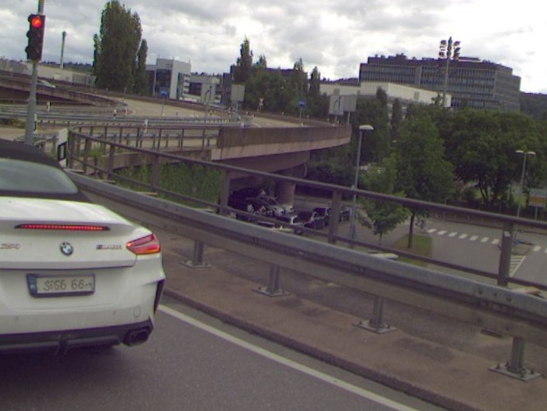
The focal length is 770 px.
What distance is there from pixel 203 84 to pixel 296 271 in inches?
2375

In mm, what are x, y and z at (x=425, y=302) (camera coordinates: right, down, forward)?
(1147, 698, 5846)

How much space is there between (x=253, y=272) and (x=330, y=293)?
42.2 inches

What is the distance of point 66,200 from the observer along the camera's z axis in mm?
4877

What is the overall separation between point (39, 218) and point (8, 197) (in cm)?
39

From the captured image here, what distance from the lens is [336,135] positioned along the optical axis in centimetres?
6201

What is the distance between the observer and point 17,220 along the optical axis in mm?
4218

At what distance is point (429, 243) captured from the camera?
61.3 m

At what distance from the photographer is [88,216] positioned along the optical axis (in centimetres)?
471

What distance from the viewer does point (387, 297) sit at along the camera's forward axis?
6103 mm

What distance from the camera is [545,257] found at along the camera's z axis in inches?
2502

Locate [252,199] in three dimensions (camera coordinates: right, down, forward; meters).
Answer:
(-1.99, -0.64, 71.09)

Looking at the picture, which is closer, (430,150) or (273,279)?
(273,279)

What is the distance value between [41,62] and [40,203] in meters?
11.7

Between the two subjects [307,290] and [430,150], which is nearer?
[307,290]

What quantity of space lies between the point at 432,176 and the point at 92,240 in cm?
5310

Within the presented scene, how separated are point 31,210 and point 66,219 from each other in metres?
0.20

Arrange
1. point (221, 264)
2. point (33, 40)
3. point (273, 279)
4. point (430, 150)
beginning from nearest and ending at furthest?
point (273, 279) < point (221, 264) < point (33, 40) < point (430, 150)

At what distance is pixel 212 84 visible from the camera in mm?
65807

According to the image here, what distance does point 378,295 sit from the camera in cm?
618

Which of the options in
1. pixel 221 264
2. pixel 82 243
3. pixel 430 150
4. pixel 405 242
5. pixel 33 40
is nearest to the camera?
pixel 82 243

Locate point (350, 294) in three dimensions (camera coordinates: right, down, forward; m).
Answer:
(0.78, 0.86, 7.88)

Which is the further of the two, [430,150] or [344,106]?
[344,106]
